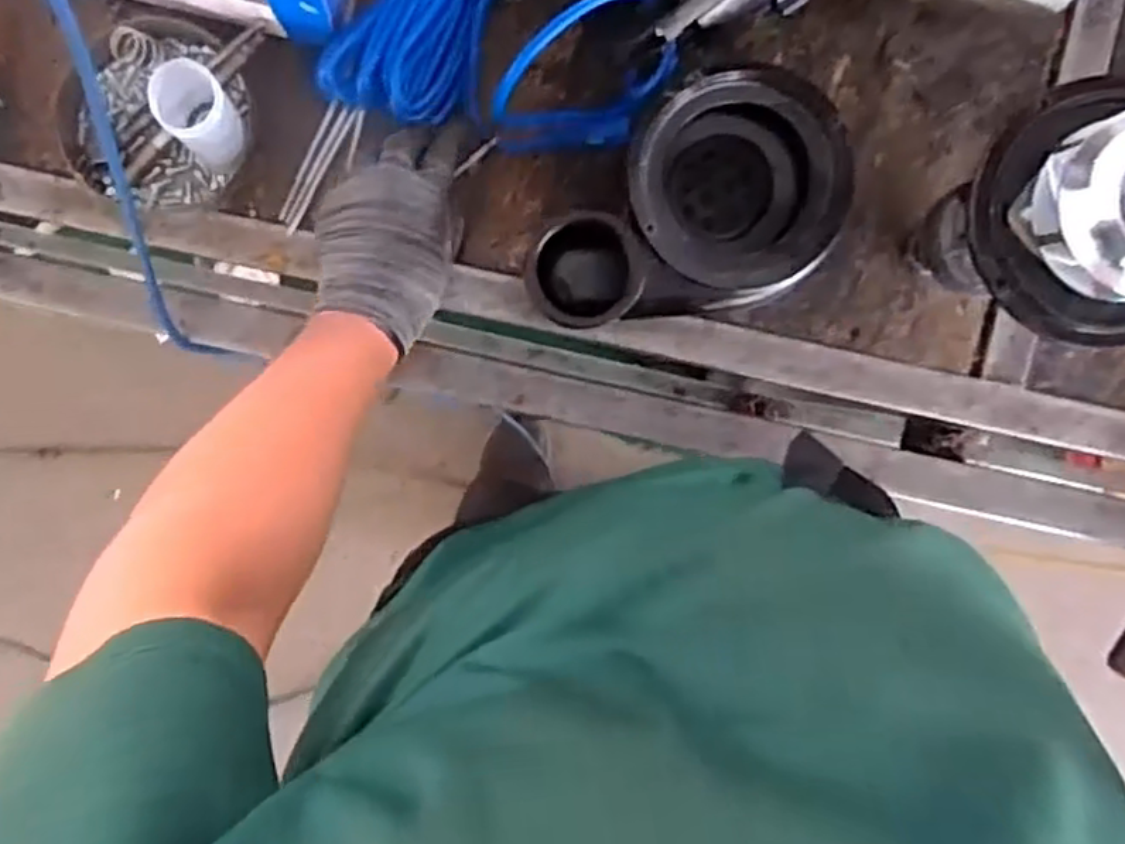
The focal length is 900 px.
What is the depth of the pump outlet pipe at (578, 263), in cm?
60.4
